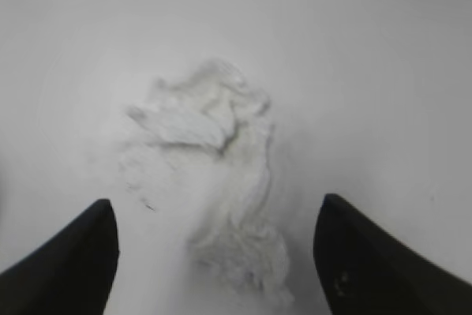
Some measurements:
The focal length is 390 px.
How far ahead of the fingertips is the paper @ (222, 178), measured along the gripper's pointing direction in metres? A rough figure will do.
Answer:
0.11 meters in the pointing direction.
